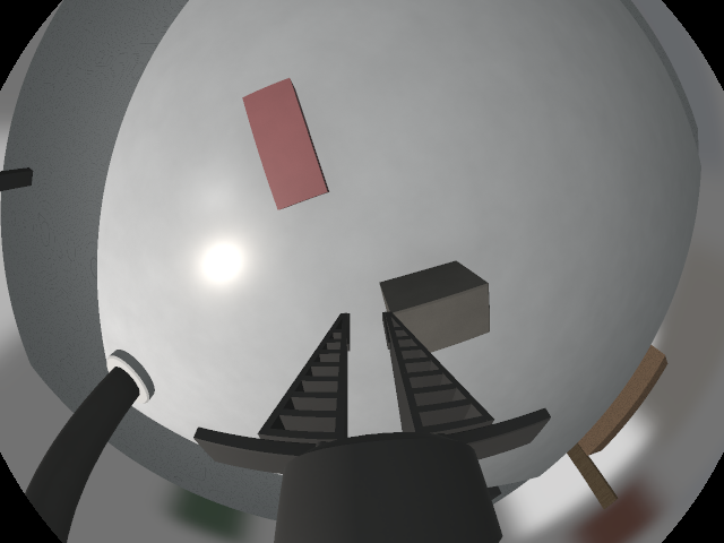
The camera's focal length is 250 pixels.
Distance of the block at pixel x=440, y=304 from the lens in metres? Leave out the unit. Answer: 0.165
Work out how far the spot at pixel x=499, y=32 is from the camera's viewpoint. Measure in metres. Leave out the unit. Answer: 0.147
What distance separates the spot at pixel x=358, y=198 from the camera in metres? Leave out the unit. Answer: 0.199
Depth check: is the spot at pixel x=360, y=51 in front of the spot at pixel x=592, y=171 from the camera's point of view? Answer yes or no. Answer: Yes.
